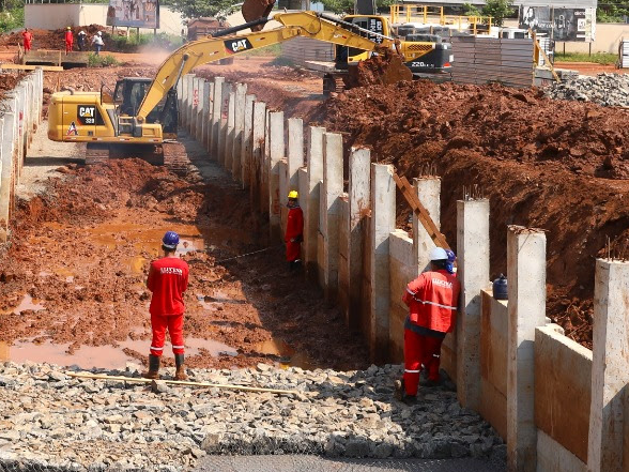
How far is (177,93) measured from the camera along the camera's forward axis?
38553mm

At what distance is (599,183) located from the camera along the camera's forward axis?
16151 mm

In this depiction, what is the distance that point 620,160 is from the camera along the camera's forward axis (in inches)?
722

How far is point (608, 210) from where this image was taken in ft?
46.8

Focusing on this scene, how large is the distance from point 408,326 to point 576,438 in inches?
109

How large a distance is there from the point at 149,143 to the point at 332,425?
60.2 feet

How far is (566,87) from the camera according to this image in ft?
108

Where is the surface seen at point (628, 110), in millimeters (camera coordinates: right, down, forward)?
(6034, -2438, 26149)

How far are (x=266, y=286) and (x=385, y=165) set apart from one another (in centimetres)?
543

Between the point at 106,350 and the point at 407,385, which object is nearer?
the point at 407,385

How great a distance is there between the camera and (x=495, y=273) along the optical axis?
55.8 feet

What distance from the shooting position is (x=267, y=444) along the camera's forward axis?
34.7ft

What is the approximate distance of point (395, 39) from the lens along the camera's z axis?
29.3 m

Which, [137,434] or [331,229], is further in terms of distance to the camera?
[331,229]

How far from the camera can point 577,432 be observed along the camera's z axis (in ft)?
30.8

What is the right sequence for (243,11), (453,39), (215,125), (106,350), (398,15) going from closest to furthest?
(106,350) → (243,11) → (215,125) → (453,39) → (398,15)

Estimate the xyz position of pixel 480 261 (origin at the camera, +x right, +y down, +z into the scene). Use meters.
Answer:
(1.41, 0.21, 11.50)

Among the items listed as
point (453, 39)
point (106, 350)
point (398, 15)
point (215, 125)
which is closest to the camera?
point (106, 350)

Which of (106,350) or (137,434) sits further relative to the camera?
(106,350)

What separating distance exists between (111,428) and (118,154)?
797 inches

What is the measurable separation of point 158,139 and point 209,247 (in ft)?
19.6

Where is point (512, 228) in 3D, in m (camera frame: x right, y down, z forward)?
(1.50, -0.06, 10.28)

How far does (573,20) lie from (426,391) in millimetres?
63256
